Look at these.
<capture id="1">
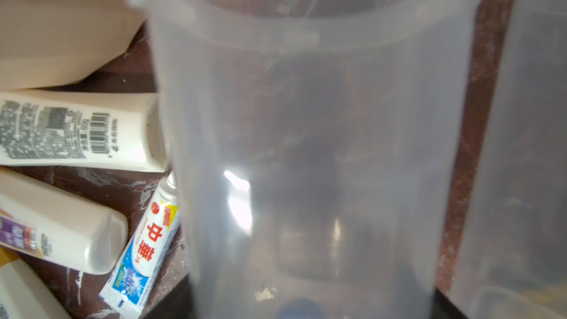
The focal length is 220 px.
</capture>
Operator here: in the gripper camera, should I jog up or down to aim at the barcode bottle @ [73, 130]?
Up.
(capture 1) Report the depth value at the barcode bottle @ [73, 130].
Roughly 11.1 centimetres.
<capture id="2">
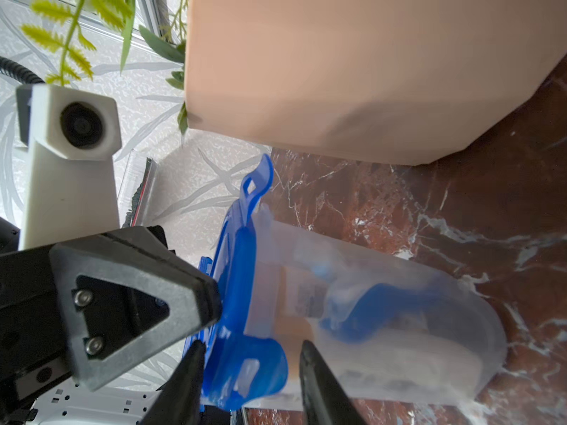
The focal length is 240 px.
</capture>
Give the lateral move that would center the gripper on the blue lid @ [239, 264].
0.5 centimetres to the left, roughly.
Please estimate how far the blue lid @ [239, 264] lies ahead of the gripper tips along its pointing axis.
That'd be 1.2 centimetres.
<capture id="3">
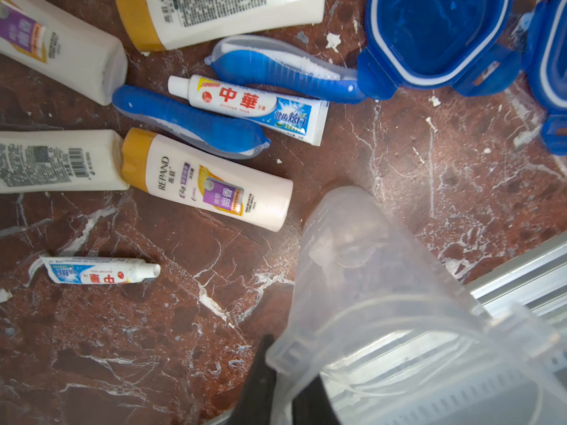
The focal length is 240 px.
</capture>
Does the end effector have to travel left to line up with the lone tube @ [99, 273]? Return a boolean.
true
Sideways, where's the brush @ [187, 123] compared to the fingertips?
Estimate: 6.6 centimetres to the left.
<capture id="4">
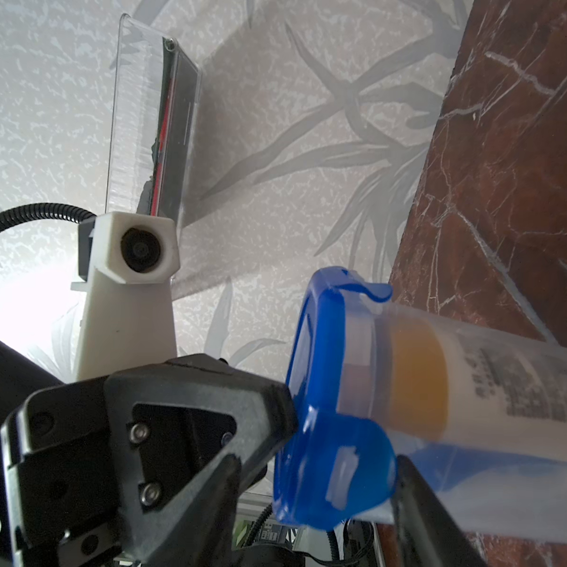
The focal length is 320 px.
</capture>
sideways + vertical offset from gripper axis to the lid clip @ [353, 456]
Just 1.2 centimetres to the right and 0.3 centimetres up.
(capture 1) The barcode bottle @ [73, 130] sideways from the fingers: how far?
11.4 centimetres to the left, more or less.
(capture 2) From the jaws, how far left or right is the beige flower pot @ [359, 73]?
My estimate is 5.1 centimetres to the right.
